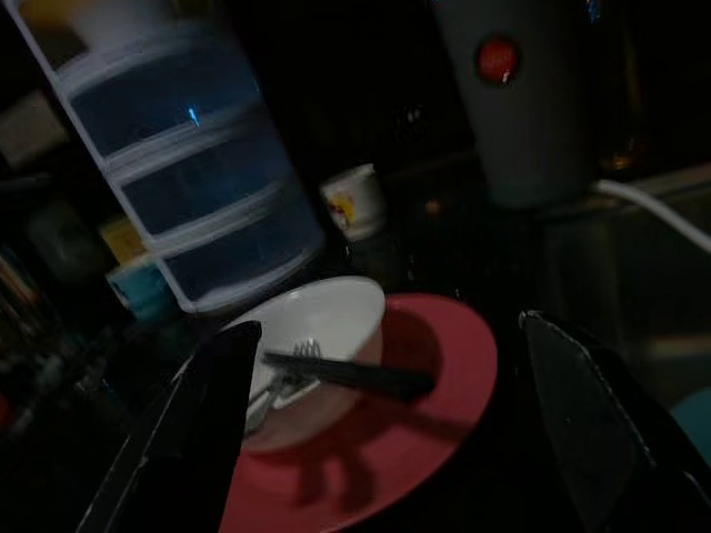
### Hey, which is nearer the camera, the spot at (302, 433) or the spot at (322, 270)? Answer in a sentence.
Between the spot at (302, 433) and the spot at (322, 270), the lens is nearest to the spot at (302, 433).

### Tell me the distance between the spot at (302, 433) and the spot at (584, 162). Roughly is fine. Reply in plain English.
Straight-line distance, the spot at (302, 433) to the spot at (584, 162): 40 centimetres.

### What's the distance between the spot at (322, 270) and the spot at (523, 36)? Roughly is fine. Answer in a sentence.
Taking depth into account, the spot at (322, 270) and the spot at (523, 36) are 34 centimetres apart.

### Looking at this photo, what's the depth of the spot at (581, 219)? Roughly is fine. Answer in a sentence.
Seen from the camera, the spot at (581, 219) lies at a depth of 49 centimetres.

### What is the direct line distance between the spot at (581, 219) and the spot at (51, 80)? Roughly is fine. Answer in a sentence.
The direct distance between the spot at (581, 219) and the spot at (51, 80) works out to 62 centimetres.

### Is the spot at (523, 36) nearer than 30 centimetres to the camera or not? (Y/N)
N

### Depth to the spot at (294, 281), please. Roughly is fine. Answer in a sentence.
The spot at (294, 281) lies at roughly 58 centimetres from the camera.

